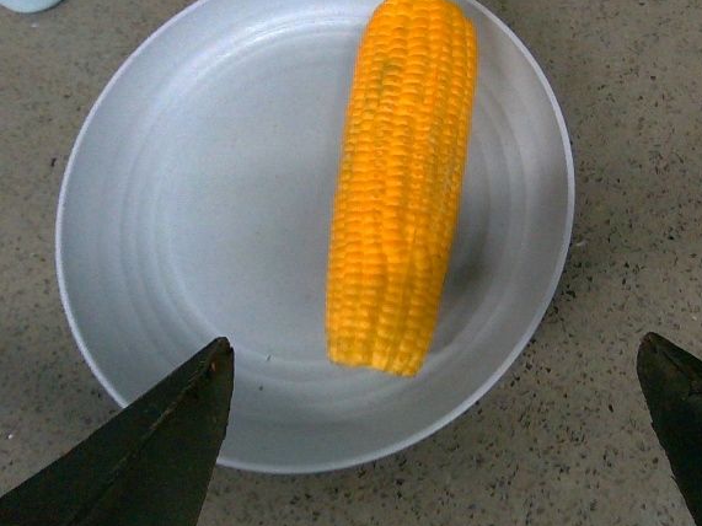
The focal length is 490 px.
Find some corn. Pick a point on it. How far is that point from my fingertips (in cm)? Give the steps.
Where the fingertips would meet: at (432, 349), depth ≈ 10.0 cm
Corn: at (401, 178), depth ≈ 17.5 cm
Forward = object depth − fingertip depth = 17.5 − 10.0 = 7.5 cm
Right of the fingertips ≈ -0.5 cm
Down from the fingertips ≈ -4.4 cm
Distance = √(forward² + right² + down²) = √(7.5² + (-0.5)² + (-4.4)²) = 8.7 cm
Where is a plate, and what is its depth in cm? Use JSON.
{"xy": [185, 209], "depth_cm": 23.5}
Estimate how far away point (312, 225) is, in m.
0.223
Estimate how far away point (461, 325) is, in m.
0.196
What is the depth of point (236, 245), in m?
0.227
